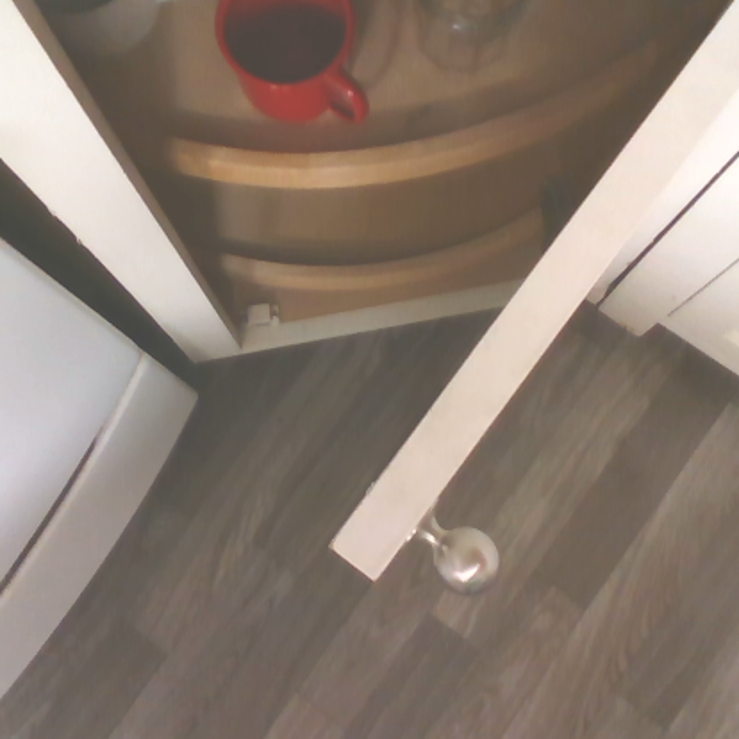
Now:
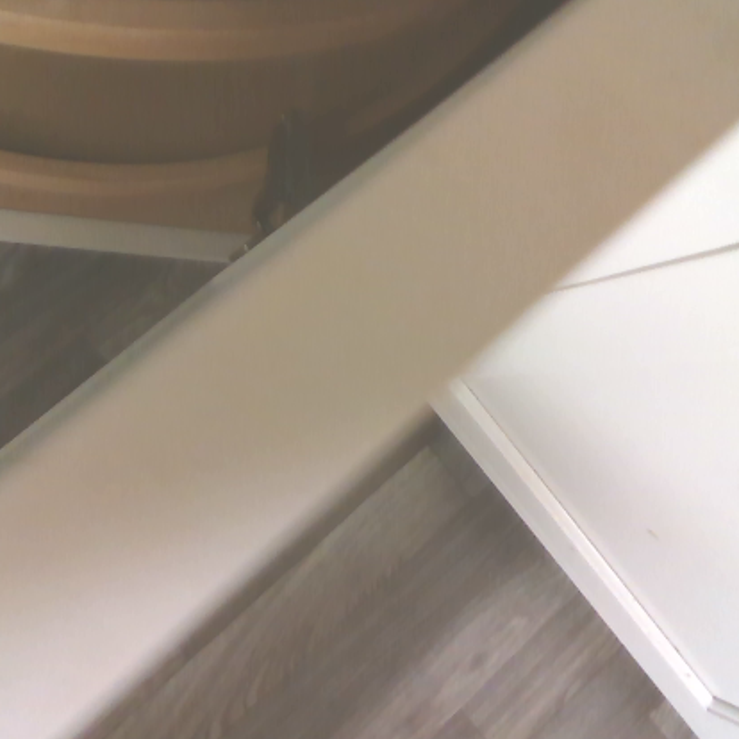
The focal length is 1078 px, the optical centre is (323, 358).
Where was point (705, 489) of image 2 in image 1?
out of view
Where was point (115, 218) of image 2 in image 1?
[443, 291]
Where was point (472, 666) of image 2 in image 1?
out of view
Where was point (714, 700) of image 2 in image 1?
out of view
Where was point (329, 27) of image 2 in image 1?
[573, 108]
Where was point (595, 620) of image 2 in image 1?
out of view
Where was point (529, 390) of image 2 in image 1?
out of view
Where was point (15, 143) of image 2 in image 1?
[368, 258]
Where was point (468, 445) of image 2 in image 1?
out of view
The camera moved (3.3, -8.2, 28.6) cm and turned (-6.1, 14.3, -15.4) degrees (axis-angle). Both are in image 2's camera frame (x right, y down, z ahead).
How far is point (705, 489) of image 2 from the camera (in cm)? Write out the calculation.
Same point in image 1: out of view, so can't triangulate
Depth ≈ 59.1 cm
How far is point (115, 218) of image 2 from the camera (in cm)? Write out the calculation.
Same point in image 1: (443, 291)
Lens distortion: small
Without the rotation = (443, 291) rotated by (6.1, -14.3, 15.4) degrees = (205, 174)
Parallax in x = 205 - 115 = 90 px
Pixels from centre = 205 - 323 = -118 px
Depth = (focal length · move right - pixels from centre · move ahead) / parallax = (1078 · 3.3 - (-118) · 28.6) / 90 = (3557.4 - (-3374.8)) / 90 = 6932.2 / 90 = 77.0 cm
